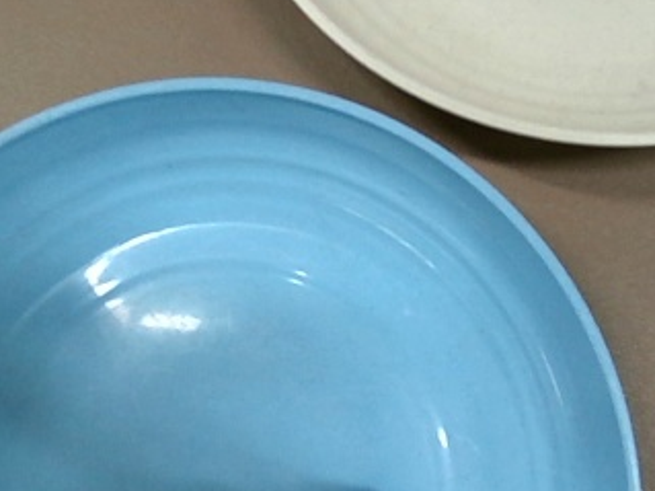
(1) Is the surface at (150,109) more distant from the camera than 0.09 m? Write 1 for yes and 0 for no.
Solution: 1
(2) Depth reading at the surface at (124,35)? (in metres) Just the number.
Solution: 0.228
(3) In this picture, how far from the camera is the surface at (578,91)? (in metres) Just the number.
Solution: 0.198
(4) Give me the depth of the blue plate seen at (44,405). (in metres) Just the number.
Solution: 0.207
